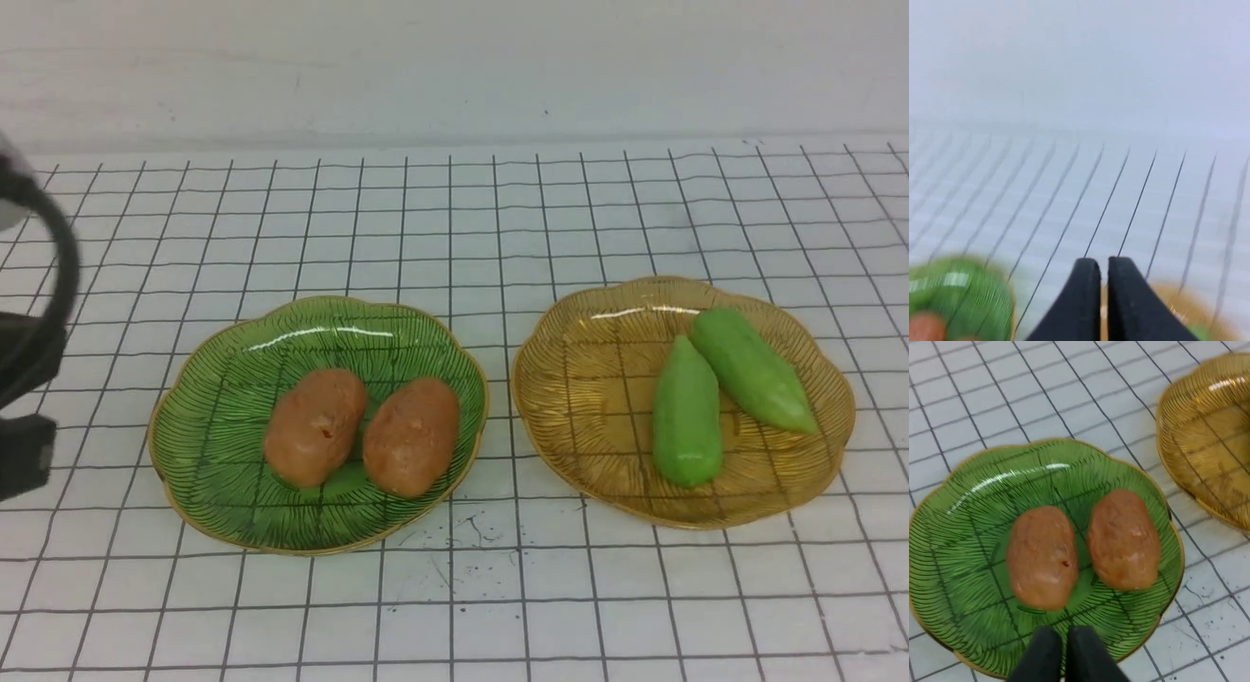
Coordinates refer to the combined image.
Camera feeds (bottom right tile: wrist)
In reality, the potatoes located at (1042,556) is 0.061 m wide.
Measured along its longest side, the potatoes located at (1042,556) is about 0.090 m.
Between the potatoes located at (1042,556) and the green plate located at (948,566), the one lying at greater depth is the green plate.
